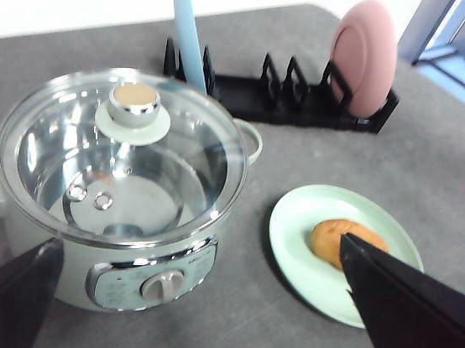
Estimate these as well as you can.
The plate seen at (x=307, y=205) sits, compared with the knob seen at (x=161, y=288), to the right in the photo.
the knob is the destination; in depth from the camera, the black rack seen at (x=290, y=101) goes closer
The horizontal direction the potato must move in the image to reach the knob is left.
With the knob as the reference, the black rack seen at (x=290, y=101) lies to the right in the picture.
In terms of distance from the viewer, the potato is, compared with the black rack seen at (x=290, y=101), closer.
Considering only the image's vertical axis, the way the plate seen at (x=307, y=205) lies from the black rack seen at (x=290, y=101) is down.
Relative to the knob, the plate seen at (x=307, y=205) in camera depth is farther.
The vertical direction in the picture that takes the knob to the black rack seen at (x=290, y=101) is up.
